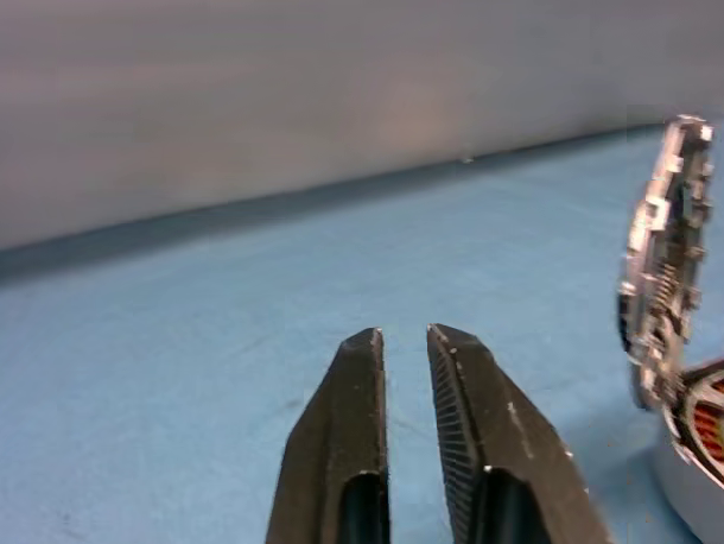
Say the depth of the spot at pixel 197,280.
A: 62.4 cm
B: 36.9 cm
B: 36.9 cm
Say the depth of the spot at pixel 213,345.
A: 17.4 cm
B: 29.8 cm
B: 29.8 cm
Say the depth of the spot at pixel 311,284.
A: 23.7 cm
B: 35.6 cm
B: 35.6 cm
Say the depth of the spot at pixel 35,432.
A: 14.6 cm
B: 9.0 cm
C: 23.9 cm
C: 23.9 cm
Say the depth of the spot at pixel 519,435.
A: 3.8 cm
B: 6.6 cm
B: 6.6 cm
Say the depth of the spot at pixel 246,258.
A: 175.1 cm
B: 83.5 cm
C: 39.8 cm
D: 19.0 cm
C: 39.8 cm
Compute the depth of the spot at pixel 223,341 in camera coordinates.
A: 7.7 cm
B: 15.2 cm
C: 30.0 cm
C: 30.0 cm
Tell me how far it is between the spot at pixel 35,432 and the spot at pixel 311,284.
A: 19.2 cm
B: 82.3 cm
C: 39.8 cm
A: 19.2 cm
